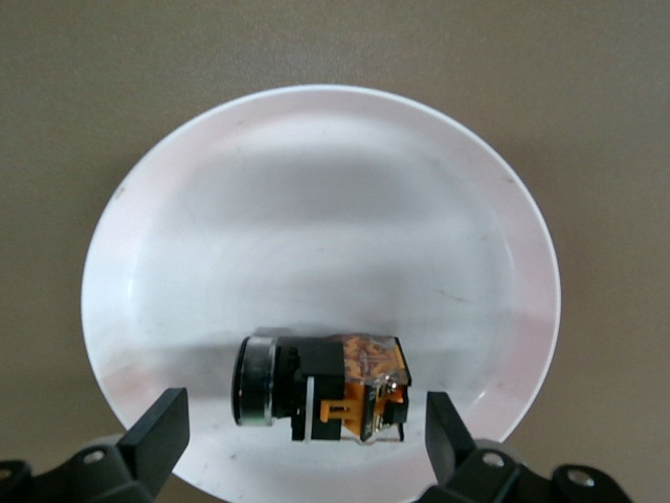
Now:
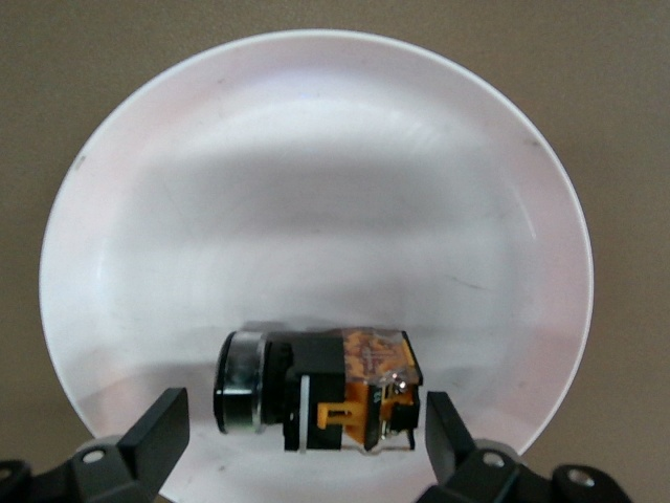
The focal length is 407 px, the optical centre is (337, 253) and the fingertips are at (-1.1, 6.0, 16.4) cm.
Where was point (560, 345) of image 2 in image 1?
[533, 346]
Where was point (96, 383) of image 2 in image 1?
[124, 380]
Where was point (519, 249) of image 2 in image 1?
[498, 268]
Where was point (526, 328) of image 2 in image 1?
[503, 333]
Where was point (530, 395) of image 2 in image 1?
[507, 391]
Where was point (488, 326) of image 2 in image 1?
[470, 332]
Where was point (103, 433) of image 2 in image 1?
[128, 421]
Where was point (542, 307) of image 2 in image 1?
[518, 315]
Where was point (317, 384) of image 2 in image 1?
[320, 384]
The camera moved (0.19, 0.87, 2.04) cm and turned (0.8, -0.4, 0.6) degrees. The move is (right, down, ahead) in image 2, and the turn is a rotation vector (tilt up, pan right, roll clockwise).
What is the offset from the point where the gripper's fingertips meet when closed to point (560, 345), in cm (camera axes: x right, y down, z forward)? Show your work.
Match in image 1: (533, 346)
Lens distortion: small
Without the rotation = (533, 346) rotated by (-0.8, 0.4, -0.6) degrees = (538, 350)
Disparity in x = 538 - 560 = -22 px
Pixels from centre = 538 - 337 = 201 px
Depth = (focal length * move right - pixels from centre * move ahead) / disparity = (407 * 0.19 - 201 * 2.04) / (-22) = (77.33 - 410.04) / (-22) = -332.71 / (-22) = 15.1 cm
Right of the camera = (x - centre x) * depth / focal length = (560 - 337) * 15.1 / 407 = 8.3 cm
Down from the camera = (y - centre y) * depth / focal length = (345 - 253) * 15.1 / 407 = 3.4 cm
Offset = (right, down, depth) - fingertips = (8.3, 3.4, 15.1) - (-1.1, 6.0, 16.4) = (9.4, -2.6, -1.3) cm
Between the fingers? no
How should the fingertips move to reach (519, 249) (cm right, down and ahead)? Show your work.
Match in image 1: (498, 268)
Lens distortion: small
Without the rotation = (498, 268) rotated by (-0.8, 0.4, -0.6) degrees = (502, 272)
Disparity in y = 272 - 249 = 23 px
Pixels from centre = 272 - 253 = 19 px
Depth = (focal length * move down - pixels from centre * move ahead) / disparity = (407 * 0.87 - 19 * 2.04) / 23 = (354.09 - 38.76) / 23 = 315.33 / 23 = 13.7 cm
Right of the camera = (x - centre x) * depth / focal length = (519 - 337) * 13.7 / 407 = 6.1 cm
Down from the camera = (y - centre y) * depth / focal length = (249 - 253) * 13.7 / 407 = -0.1 cm
Offset = (right, down, depth) - fingertips = (6.1, -0.1, 13.7) - (-1.1, 6.0, 16.4) = (7.2, -6.1, -2.7) cm
Between the fingers? no
